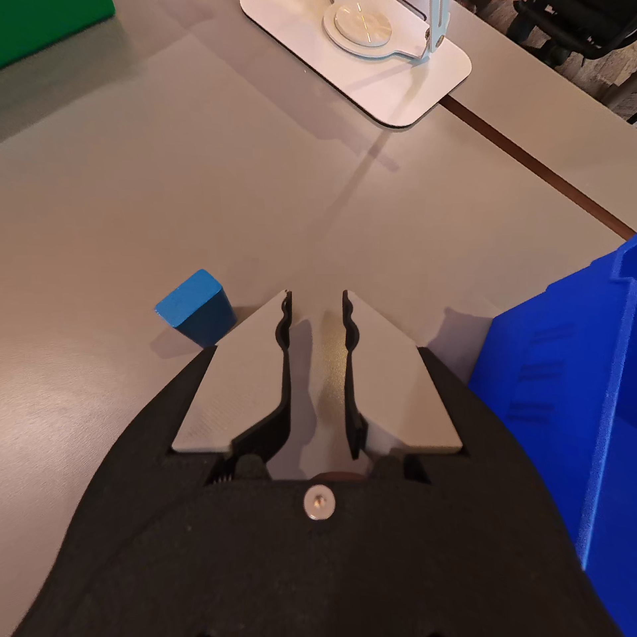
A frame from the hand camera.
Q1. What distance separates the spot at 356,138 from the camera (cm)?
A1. Its depth is about 25.1 cm.

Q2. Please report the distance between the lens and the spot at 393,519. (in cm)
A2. 4.7 cm, roughly.

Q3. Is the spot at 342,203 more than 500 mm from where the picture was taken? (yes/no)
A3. no

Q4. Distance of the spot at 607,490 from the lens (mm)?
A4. Close to 190 mm.

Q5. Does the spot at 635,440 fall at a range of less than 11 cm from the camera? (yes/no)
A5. no

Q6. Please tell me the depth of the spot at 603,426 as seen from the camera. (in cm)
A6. Maybe 9.4 cm.

